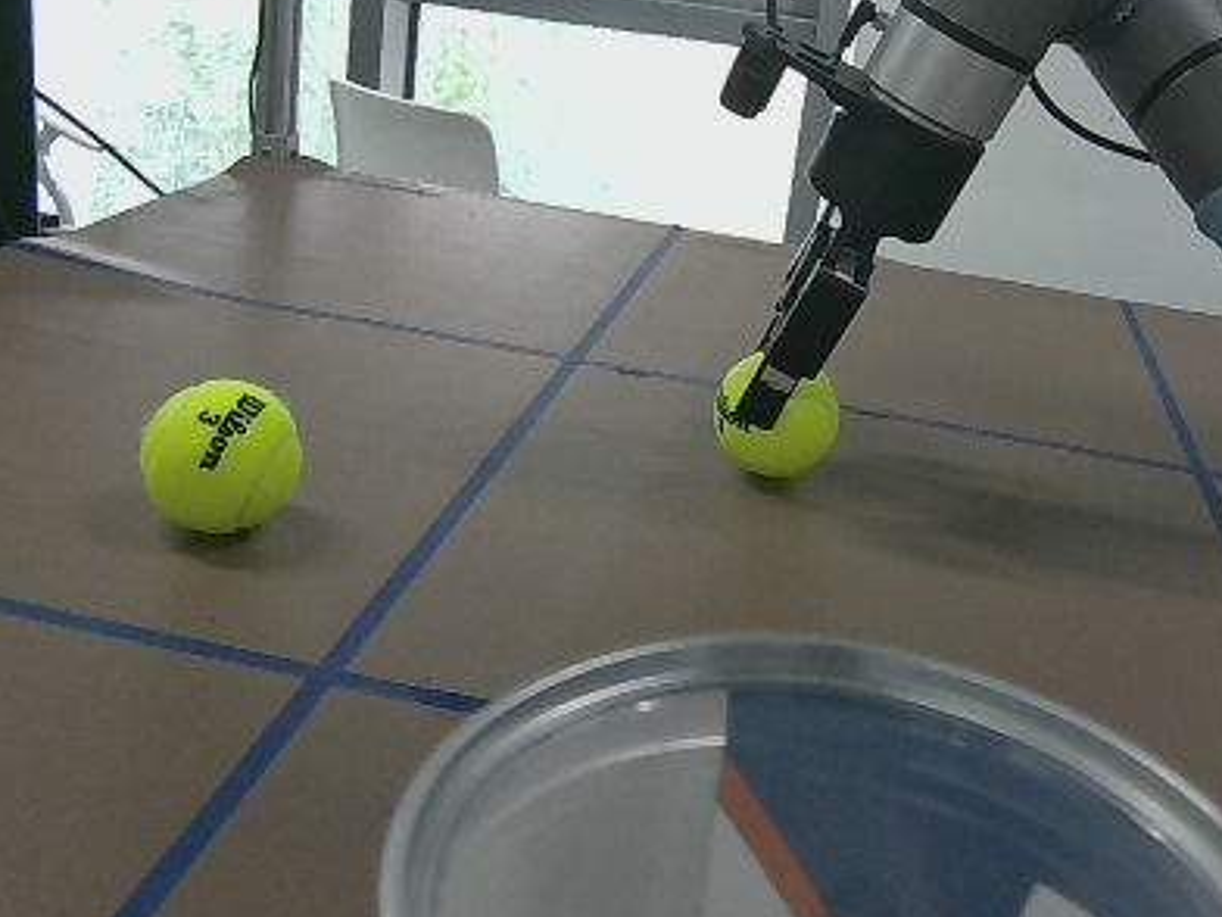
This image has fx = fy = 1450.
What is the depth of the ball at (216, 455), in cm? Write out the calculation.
Real size ≈ 6.7 cm
Endpoints: (141, 455), (300, 455)
Size in the image = 300 - 141 = 159 px
Distance = focal length · real size / size in the image = 1450 · 6.7 / 159 = 61.1 cm
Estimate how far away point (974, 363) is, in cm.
103.5
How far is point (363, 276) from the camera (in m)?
1.04
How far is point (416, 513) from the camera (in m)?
0.70
